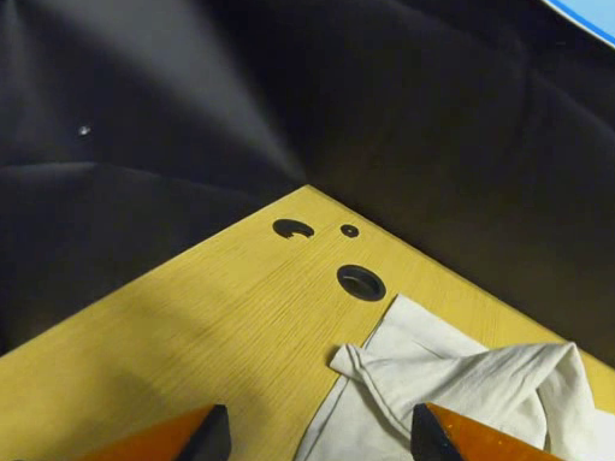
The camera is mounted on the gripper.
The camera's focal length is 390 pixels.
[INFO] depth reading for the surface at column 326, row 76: 35.9 cm
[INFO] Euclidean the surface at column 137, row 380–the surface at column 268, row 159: 33.6 cm
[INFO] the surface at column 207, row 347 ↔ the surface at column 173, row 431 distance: 12.7 cm
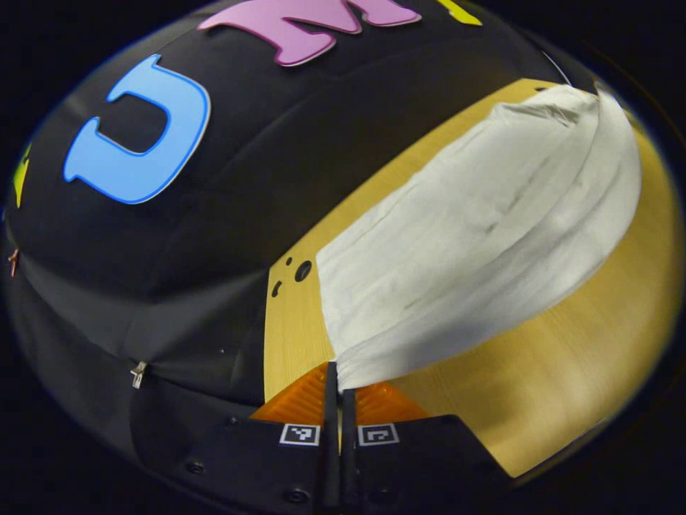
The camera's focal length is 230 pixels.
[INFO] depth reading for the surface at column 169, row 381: 39.9 cm
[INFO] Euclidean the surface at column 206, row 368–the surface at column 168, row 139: 62.5 cm
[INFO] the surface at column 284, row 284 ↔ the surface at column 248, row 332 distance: 23.3 cm
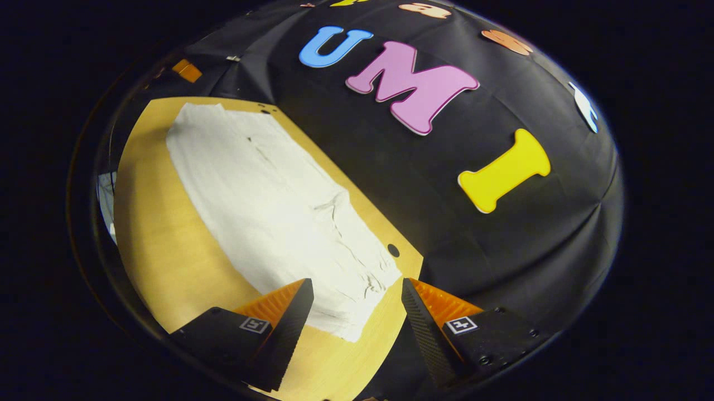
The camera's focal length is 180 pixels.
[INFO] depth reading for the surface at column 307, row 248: 34.3 cm
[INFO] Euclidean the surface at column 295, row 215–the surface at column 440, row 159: 42.1 cm
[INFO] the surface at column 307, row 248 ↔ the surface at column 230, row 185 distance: 23.0 cm
